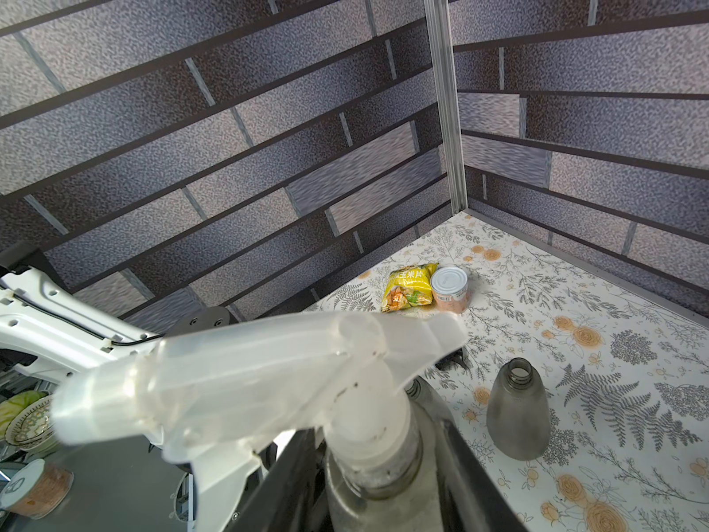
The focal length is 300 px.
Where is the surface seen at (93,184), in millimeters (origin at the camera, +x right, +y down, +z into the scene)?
(-448, -131, 542)

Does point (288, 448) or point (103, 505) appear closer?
point (288, 448)

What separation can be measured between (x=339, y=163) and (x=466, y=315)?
16.93 inches

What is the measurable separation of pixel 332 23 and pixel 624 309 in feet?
2.397

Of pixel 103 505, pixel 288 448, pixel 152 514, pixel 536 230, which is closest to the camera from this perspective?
pixel 288 448

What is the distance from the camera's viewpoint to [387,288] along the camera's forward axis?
2.204 feet

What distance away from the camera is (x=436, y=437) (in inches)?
3.27

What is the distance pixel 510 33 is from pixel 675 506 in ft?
2.307

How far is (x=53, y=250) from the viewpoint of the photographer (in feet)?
1.837

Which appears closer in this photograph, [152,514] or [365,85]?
[152,514]

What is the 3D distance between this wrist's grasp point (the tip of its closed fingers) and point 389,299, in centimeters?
56.3

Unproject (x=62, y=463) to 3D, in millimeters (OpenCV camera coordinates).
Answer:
(-616, 388, 665)

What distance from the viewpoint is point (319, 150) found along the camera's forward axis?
2.222 feet

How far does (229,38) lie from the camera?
532mm

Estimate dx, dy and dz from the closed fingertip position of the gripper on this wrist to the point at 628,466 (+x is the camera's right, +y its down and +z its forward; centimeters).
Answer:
(33.8, 18.4, 25.6)

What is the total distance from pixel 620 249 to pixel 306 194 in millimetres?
653

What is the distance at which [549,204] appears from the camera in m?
0.635

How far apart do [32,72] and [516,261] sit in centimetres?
88.9

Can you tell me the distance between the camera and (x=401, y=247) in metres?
0.907

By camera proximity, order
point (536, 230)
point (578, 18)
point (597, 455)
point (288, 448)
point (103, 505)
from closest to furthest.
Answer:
1. point (288, 448)
2. point (597, 455)
3. point (578, 18)
4. point (103, 505)
5. point (536, 230)

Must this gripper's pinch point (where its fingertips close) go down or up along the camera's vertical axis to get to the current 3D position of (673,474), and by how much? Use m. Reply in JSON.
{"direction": "down", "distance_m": 0.182}

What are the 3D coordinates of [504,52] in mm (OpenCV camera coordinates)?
(295, -389, 568)

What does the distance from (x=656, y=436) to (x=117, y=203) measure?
902mm

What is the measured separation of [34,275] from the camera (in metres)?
0.316

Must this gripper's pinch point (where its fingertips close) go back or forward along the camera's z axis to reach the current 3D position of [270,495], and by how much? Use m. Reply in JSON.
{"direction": "back", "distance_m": 0.029}

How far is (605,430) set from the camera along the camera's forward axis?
0.383 m
